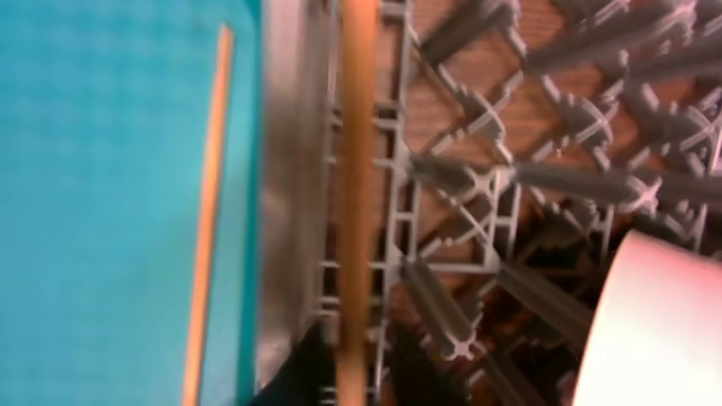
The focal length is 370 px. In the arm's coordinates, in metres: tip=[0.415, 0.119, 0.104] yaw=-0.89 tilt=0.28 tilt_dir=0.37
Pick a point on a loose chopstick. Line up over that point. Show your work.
Loose chopstick: pixel (209, 203)
Where the gripper would land: (341, 237)
Error right in the picture ~ -0.068 m
Error up in the picture ~ 0.019 m
Picture right, in the arm's axes = (cos(yaw), sin(yaw)) = (cos(-0.89), sin(-0.89)) = (0.629, -0.777)
Picture up, in the arm's axes = (-sin(yaw), cos(yaw)) = (0.777, 0.629)
Move = error right * picture right + error up * picture up = -0.068 * (0.629, -0.777) + 0.019 * (0.777, 0.629) = (-0.028, 0.065) m
Target = tip + move = (0.415, 0.119) + (-0.028, 0.065) = (0.387, 0.184) m
Length of the move = sqrt((-0.028)**2 + 0.065**2) = 0.071 m
Already lined up (within 0.02 m)? 0.071 >= 0.02, so no
